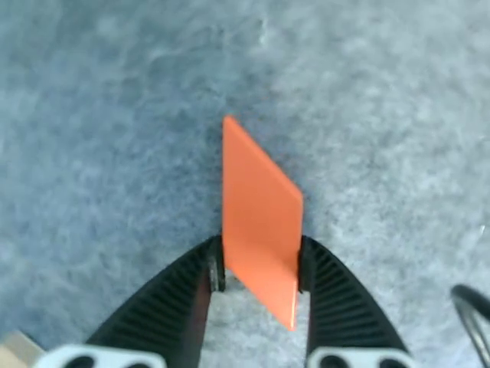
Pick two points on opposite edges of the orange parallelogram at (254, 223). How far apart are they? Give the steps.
Physical size ≈ 2.4 cm
Edges: (223, 223), (301, 223)
Size in the image = 301 − 223 = 78 px
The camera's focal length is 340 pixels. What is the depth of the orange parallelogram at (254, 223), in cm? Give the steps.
Distance = focal length × physical size ÷ size in the image = 340 × 2.4 ÷ 78 = 10.5 cm
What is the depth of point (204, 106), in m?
0.11
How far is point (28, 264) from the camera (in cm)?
12.2
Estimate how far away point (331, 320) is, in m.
0.09
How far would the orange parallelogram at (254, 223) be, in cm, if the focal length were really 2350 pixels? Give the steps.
Distance = focal length × physical size ÷ size in the image = 2350 × 2.4 ÷ 78 = 72.3 cm
